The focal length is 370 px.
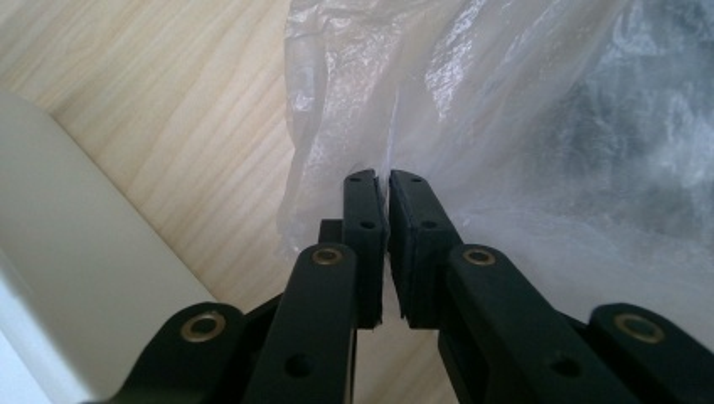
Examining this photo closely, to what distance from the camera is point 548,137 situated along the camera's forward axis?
0.12m

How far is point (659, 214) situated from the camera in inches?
4.28

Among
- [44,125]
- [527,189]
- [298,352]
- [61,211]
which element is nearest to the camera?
[298,352]

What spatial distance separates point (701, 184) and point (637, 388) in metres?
0.09

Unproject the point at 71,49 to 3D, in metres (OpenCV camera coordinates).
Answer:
(-0.133, -0.071, 0.169)

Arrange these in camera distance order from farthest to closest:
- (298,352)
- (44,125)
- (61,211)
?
(44,125) → (61,211) → (298,352)

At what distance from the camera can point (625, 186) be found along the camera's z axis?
0.369ft

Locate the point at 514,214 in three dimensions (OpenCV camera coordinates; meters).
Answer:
(0.052, 0.004, 0.122)

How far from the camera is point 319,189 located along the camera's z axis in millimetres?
130

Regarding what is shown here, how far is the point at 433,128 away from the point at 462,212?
1.23 inches

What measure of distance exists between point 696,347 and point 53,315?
10.4 cm

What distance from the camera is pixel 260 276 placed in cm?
13.6

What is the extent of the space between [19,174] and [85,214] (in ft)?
0.06

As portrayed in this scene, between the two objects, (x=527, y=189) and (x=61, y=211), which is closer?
(x=61, y=211)

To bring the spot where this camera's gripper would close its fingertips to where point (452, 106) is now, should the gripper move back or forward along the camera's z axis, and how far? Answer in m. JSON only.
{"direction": "forward", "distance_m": 0.018}

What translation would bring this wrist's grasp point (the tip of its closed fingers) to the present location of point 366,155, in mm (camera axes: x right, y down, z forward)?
(-7, -18, 18)

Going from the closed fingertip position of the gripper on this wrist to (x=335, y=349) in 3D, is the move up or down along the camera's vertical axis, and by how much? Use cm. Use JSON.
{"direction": "down", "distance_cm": 1.9}

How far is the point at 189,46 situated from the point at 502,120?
0.13m

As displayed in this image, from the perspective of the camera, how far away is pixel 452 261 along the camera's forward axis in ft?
0.24

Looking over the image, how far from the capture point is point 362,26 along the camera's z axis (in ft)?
0.48

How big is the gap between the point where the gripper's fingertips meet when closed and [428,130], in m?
0.04

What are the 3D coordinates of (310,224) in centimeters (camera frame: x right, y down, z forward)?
(-1.6, 0.8, 13.0)

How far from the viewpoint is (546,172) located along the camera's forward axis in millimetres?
121

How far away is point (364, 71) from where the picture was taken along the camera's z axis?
140mm

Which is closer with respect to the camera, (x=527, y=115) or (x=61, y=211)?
(x=61, y=211)

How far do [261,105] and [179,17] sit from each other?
0.06m

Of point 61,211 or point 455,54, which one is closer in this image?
point 61,211
